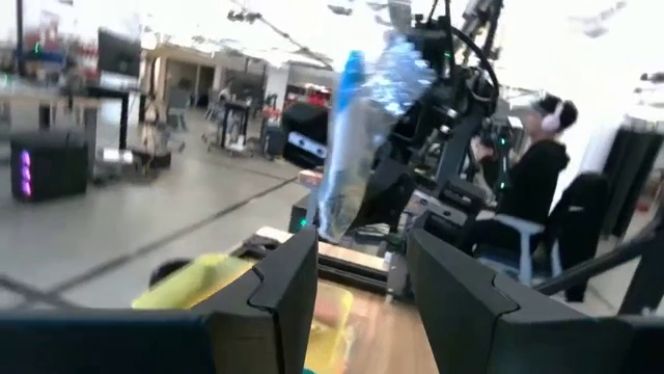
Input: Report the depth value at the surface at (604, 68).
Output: 429 cm
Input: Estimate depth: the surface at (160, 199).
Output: 339 cm
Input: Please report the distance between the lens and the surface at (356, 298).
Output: 64 cm
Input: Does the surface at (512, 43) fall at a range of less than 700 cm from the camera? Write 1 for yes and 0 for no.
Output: 1
